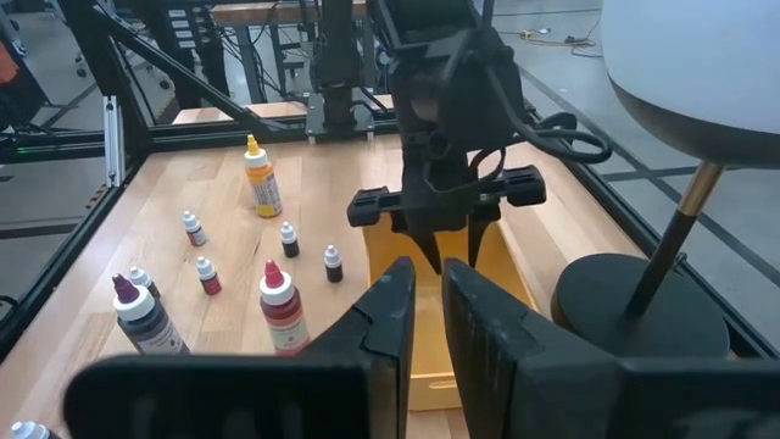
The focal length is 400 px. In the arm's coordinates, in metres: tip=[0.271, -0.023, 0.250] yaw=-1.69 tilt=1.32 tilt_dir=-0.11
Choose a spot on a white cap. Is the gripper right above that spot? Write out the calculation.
White cap: at (332, 251)
Going straight down, the gripper lands: below the picture
Gap right in the picture: about -0.081 m
Gap up in the picture: about 0.265 m
Picture right, in the arm's axes = (cos(yaw), sin(yaw)) = (cos(-1.69), sin(-1.69)) = (-0.119, -0.993)
Picture up, in the arm's axes = (-sin(yaw), cos(yaw)) = (0.993, -0.119)
Move = gap right * picture right + gap up * picture up = -0.081 * (-0.119, -0.993) + 0.265 * (0.993, -0.119) = (0.273, 0.049) m
Goal = tip + move = (0.271, -0.023) + (0.273, 0.049) = (0.544, 0.026) m
Length of the move = sqrt(0.273^2 + 0.049^2) = 0.277 m
Lined up (within 0.02 m)? 0.277 >= 0.02, so no
